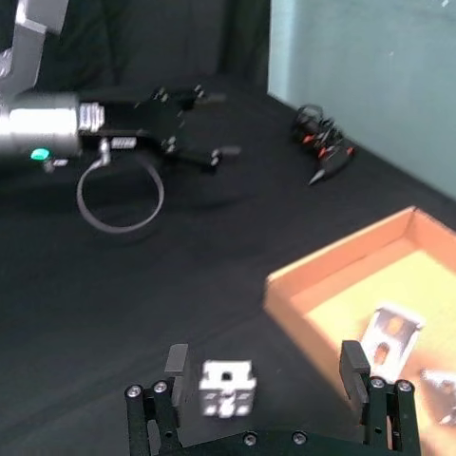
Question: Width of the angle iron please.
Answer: Somewhere near 3.6 cm.

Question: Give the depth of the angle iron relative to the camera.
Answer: The depth is 24.1 cm.

